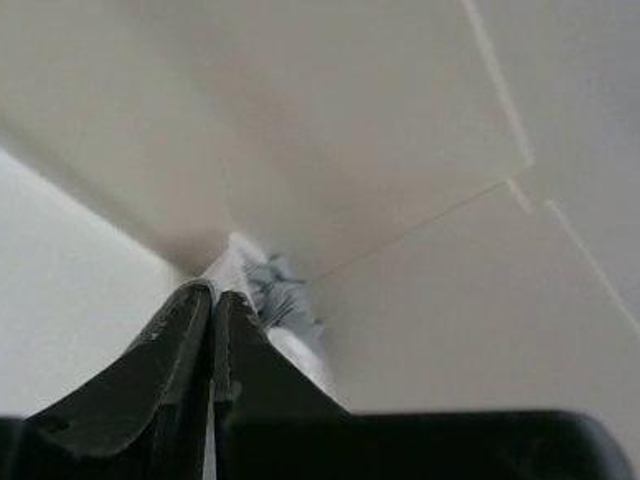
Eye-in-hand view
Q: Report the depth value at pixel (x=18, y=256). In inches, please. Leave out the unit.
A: 25.5
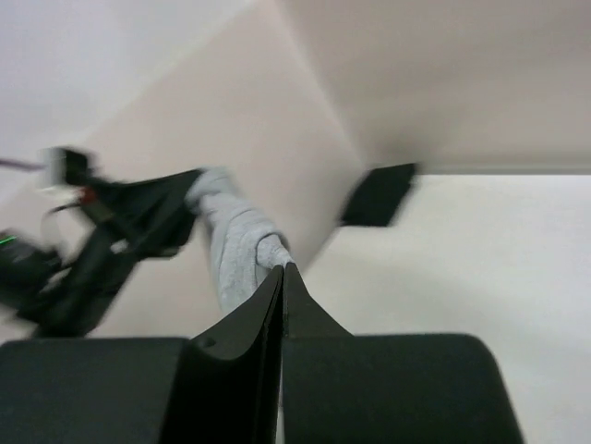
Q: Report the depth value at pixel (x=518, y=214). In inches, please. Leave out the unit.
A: 27.3
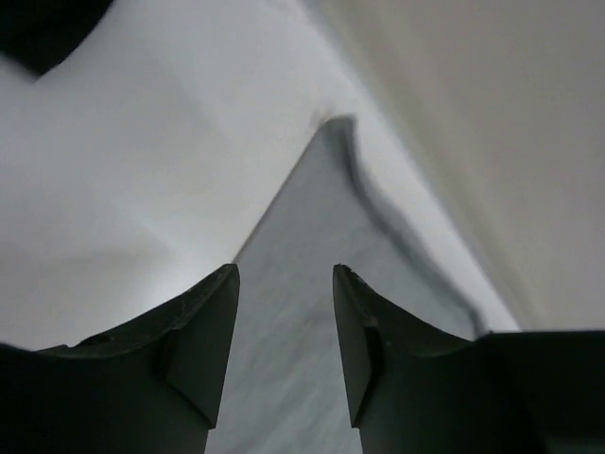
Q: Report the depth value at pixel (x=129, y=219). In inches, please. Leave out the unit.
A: 7.8
